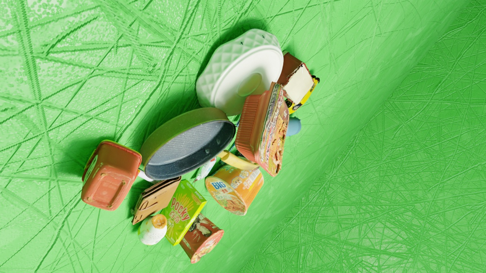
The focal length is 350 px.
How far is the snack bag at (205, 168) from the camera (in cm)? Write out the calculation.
Edges: (215, 157), (194, 182)
Real size: about 8.6 cm
Size in pixels = sqrt((215 - 194)^2 + (182 - 157)^2) = 33 px
Distance from the camera = focal length * real size / size in pixels = 350 * 8.6 / 33 = 91.2 cm
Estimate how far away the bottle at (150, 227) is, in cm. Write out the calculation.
Edges: (153, 216), (152, 245)
Real size: about 7.0 cm
Size in pixels = sqrt((153 - 152)^2 + (245 - 216)^2) = 29 px
Distance from the camera = focal length * real size / size in pixels = 350 * 7.0 / 29 = 84.5 cm
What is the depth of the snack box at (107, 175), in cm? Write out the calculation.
Edges: (122, 145), (95, 207)
Real size: about 10.8 cm
Size in pixels = sqrt((122 - 95)^2 + (207 - 145)^2) = 68 px
Distance from the camera = focal length * real size / size in pixels = 350 * 10.8 / 68 = 55.6 cm
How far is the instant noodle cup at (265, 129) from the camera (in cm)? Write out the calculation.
Edges: (276, 82), (262, 168)
Real size: about 18.3 cm
Size in pixels = sqrt((276 - 262)^2 + (168 - 82)^2) = 87 px
Distance from the camera = focal length * real size / size in pixels = 350 * 18.3 / 87 = 73.6 cm
